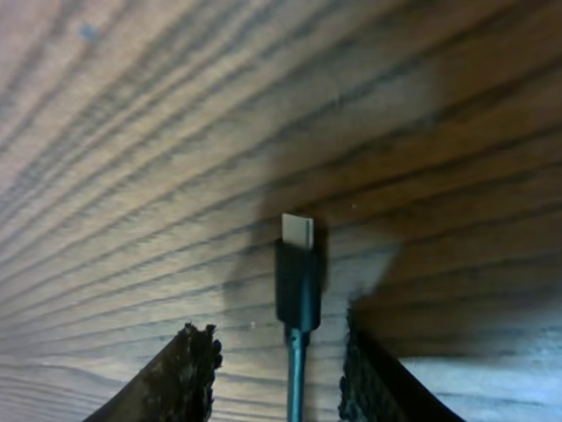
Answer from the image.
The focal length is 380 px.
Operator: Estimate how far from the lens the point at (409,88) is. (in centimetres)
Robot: 6.9 centimetres.
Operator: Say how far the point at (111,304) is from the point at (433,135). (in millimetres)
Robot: 123 millimetres.
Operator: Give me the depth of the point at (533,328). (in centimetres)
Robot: 7.7 centimetres.
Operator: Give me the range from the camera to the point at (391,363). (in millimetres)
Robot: 72 millimetres.
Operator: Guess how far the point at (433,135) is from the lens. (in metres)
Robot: 0.070 metres.
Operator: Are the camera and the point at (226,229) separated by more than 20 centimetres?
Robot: No.
